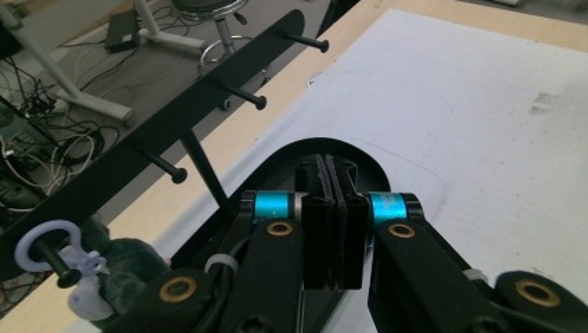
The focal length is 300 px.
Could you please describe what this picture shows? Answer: A black robotic gripper with blue parts is in front of a black rack with pegs on a white-covered table, with a dark green plush toy hanging at the left and a stool and cables on the floor behind.
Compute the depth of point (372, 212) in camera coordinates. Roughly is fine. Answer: 0.08m
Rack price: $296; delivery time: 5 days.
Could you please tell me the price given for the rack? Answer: The rack's price is given as $296.
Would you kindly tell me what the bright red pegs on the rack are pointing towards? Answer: The pegs are black, not red.
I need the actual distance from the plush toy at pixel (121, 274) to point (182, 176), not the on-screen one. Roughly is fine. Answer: 0.08m
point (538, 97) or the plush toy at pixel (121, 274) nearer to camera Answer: the plush toy at pixel (121, 274)
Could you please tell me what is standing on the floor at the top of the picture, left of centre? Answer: It is a stool with metal legs.
